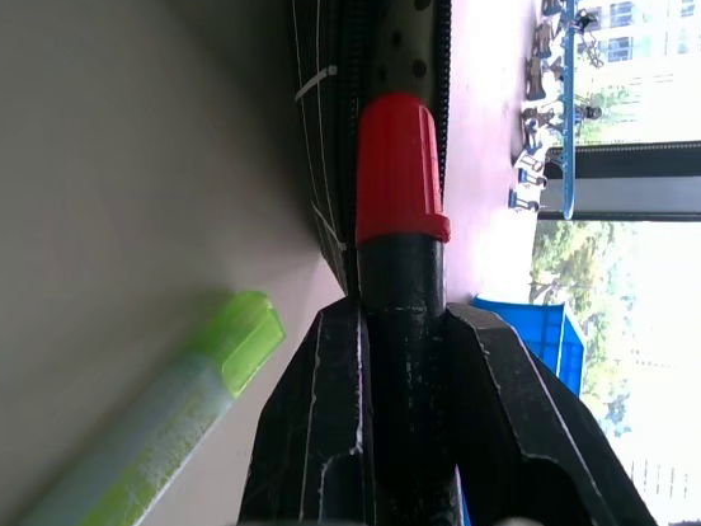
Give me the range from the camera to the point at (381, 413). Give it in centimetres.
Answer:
about 8.1cm
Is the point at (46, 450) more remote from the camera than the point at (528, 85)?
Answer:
no
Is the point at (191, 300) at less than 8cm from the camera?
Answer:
no
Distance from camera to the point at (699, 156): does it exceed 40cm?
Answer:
yes
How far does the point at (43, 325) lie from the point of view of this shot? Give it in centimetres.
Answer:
about 11.9cm
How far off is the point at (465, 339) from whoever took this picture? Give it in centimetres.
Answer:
about 8.0cm
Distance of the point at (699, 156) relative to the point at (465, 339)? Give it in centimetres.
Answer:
about 95.9cm
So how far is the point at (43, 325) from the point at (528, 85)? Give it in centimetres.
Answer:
about 58.6cm
